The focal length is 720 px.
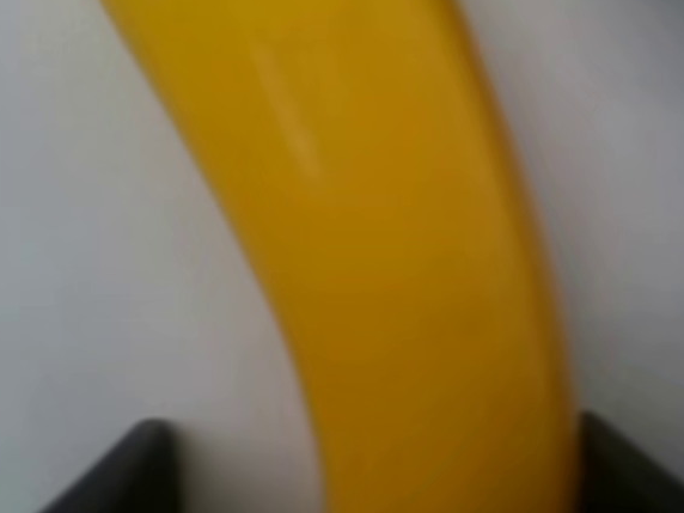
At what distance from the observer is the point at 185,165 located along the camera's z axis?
0.104 m

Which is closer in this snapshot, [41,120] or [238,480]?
[41,120]

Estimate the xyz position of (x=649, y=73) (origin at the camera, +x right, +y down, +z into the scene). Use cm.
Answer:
(4.6, -2.7, 10.9)

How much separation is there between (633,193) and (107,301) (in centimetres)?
8.2

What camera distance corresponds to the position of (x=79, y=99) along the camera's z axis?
9.8 cm

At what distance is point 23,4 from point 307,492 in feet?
0.283

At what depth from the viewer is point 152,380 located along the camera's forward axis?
11.3cm

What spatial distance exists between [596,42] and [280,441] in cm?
7.9

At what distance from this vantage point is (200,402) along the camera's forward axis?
0.379ft

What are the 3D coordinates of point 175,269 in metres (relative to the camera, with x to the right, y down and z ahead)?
(-0.025, 0.002, 0.108)

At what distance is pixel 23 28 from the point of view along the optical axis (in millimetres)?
95

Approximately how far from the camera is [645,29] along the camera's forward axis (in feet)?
0.352

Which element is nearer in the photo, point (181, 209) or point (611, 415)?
point (181, 209)

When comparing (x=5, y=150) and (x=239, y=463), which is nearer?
(x=5, y=150)

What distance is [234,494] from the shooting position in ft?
0.400

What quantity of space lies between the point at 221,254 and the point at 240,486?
0.041 meters

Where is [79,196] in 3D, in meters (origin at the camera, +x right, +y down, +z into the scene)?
(-0.037, -0.008, 0.102)

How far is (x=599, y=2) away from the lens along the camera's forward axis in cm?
10.5

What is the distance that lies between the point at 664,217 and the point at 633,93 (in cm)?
2.1

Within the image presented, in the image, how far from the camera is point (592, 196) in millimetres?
114

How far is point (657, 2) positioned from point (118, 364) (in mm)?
96
